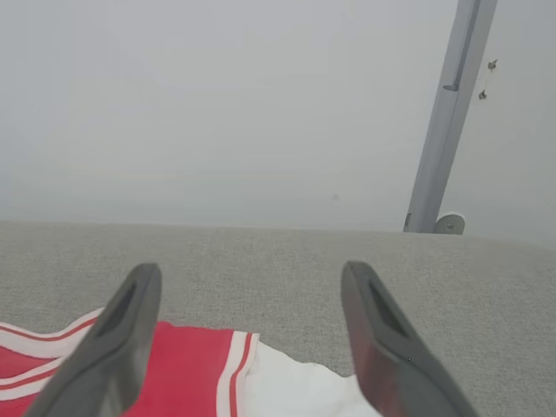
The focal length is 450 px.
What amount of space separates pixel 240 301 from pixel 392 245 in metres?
0.171

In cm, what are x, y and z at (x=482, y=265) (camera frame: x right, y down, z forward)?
(18.8, 5.3, 42.8)

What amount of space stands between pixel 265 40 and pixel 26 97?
0.996 ft

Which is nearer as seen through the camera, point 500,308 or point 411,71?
point 500,308

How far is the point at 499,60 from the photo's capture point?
0.572 meters

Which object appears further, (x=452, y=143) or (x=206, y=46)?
(x=452, y=143)

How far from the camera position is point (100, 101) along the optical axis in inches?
20.99

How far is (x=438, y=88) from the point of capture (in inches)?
21.99

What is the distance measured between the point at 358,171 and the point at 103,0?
0.378 metres

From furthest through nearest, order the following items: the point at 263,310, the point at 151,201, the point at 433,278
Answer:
1. the point at 151,201
2. the point at 433,278
3. the point at 263,310

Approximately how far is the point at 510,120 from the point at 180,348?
1.762 feet

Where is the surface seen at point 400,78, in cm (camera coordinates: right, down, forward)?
(14.7, -15.8, 54.8)

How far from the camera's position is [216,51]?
0.514 meters

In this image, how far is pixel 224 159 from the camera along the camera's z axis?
23.09 inches

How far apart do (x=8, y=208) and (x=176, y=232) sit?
33.0cm

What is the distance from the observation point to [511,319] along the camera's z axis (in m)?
0.363

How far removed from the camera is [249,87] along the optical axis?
1.769ft

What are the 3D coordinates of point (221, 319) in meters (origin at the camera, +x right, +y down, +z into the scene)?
(-0.042, 0.082, 0.330)

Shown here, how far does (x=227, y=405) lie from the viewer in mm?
262

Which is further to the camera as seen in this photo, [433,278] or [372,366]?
[433,278]

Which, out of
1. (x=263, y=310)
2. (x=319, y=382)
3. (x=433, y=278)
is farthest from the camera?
(x=433, y=278)

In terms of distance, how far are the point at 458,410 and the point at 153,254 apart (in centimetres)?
35.4

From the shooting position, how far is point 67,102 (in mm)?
531
